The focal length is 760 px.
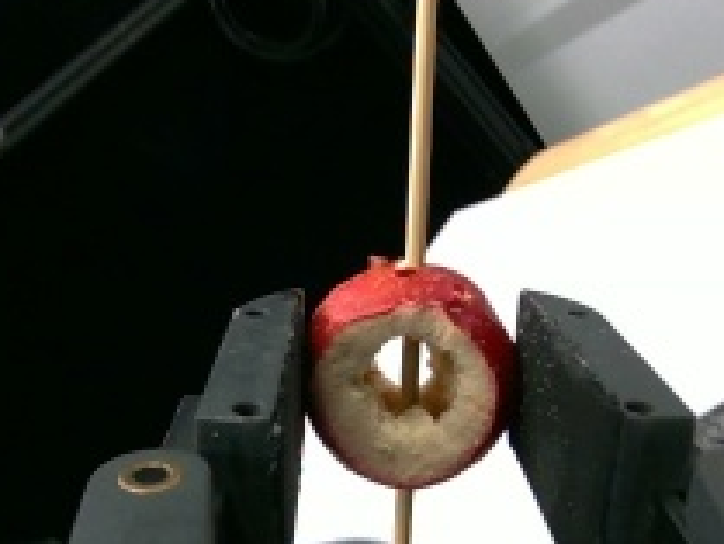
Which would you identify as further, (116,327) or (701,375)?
(116,327)

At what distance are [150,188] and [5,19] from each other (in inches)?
13.90

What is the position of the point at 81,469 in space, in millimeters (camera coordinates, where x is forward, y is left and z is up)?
(1184, 450, -317)

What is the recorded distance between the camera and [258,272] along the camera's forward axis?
141.6cm

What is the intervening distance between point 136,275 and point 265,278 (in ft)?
0.795

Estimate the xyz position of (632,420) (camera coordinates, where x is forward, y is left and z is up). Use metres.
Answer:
(0.071, -0.025, -0.014)

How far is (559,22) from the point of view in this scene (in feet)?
5.582

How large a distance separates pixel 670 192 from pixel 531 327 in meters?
0.325

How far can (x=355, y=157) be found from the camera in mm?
1585

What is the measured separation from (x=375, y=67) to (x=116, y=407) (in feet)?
2.936

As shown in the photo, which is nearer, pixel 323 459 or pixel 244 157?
pixel 323 459

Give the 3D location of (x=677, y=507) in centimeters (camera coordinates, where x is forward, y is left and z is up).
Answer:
(7.0, -3.0, -2.2)

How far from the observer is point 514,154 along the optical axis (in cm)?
166.0

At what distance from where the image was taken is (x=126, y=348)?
125.7 centimetres

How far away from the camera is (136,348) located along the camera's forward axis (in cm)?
126.6

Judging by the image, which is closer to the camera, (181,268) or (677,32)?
(181,268)

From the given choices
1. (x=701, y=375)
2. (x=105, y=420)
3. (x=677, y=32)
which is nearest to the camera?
(x=701, y=375)

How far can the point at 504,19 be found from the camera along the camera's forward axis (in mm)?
1782

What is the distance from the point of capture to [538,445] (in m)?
0.094

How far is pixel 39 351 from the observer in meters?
1.183

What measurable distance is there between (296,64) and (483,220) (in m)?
1.072

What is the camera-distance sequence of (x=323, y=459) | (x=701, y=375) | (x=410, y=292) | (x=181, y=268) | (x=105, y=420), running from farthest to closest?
(x=181, y=268) > (x=105, y=420) > (x=323, y=459) > (x=701, y=375) > (x=410, y=292)

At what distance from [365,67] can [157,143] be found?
1.667 ft
